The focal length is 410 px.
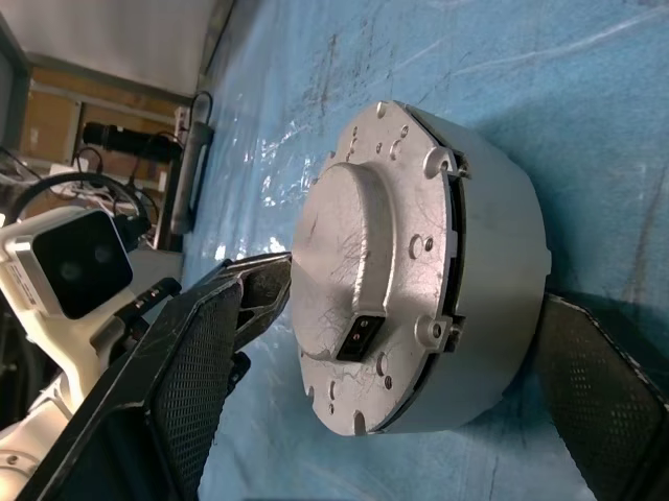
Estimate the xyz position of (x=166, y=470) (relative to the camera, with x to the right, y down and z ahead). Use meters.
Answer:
(-0.025, 0.033, 0.063)

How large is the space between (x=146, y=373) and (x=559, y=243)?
94 millimetres

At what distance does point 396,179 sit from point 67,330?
0.497 feet

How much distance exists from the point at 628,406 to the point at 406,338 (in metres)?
0.04

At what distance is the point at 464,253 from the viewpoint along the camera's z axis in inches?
3.13

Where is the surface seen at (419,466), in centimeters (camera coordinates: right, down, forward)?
(2.8, 6.7, 13.0)

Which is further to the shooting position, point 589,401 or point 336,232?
point 336,232

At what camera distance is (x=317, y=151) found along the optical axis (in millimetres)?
248

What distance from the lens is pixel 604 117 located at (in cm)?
9.4

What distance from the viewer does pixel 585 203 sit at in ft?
0.31

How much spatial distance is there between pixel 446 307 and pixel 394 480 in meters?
0.09

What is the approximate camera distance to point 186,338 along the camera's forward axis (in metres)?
0.07

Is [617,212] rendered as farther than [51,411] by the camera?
No

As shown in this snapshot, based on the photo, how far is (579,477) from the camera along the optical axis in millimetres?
90

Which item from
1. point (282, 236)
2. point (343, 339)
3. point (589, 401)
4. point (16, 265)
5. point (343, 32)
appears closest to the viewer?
point (589, 401)

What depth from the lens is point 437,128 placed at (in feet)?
0.30

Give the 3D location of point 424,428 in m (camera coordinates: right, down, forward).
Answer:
(0.022, 0.040, 0.097)

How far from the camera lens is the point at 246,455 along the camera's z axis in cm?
28.1

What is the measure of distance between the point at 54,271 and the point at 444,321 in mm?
161

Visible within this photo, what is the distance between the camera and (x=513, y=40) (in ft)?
0.40

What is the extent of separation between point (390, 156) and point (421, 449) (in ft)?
0.30

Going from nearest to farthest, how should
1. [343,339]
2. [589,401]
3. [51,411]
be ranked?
[589,401] < [343,339] < [51,411]
